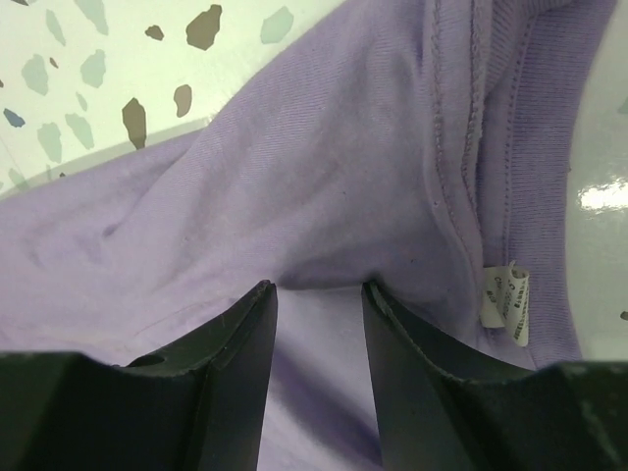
Q1. How far is the purple cloth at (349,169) laterally from where the fingertips are? Use mm. A rough figure will do.
A1. right 11 mm

Q2. how much further forward from the gripper tips to the purple cloth
Use mm. A rough figure will do.
A2. 19 mm

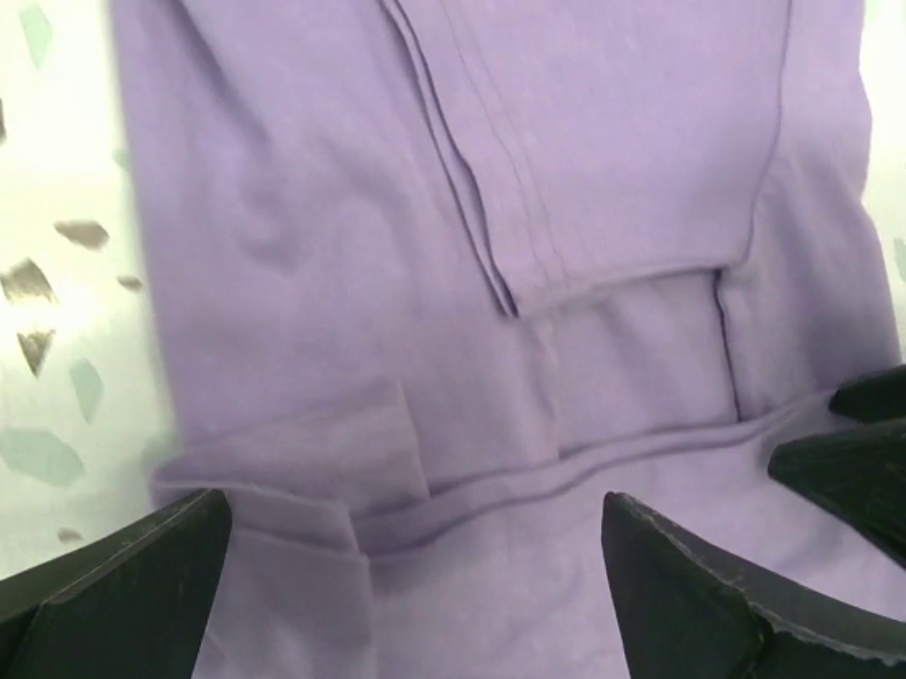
Q3. How far is the soft lavender-purple cloth t-shirt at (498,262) laterally from where the fingertips are? Use mm. A rough figure will do.
A3. right 24 mm

Q4. how much further forward from the gripper tips to the soft lavender-purple cloth t-shirt
Use mm. A rough figure will do.
A4. 79 mm

